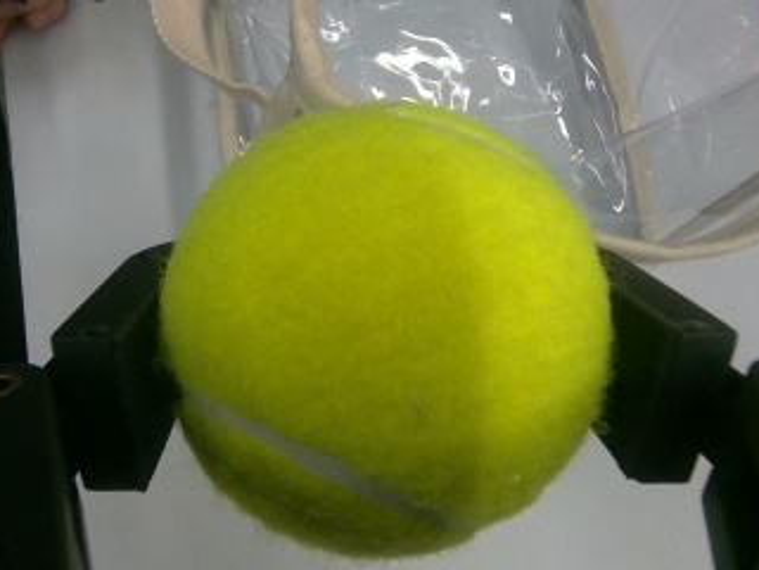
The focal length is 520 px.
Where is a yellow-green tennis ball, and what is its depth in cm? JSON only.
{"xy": [380, 324], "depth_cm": 6.5}
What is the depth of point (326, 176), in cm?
7.3
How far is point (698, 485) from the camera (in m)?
0.29
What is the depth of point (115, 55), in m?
0.34
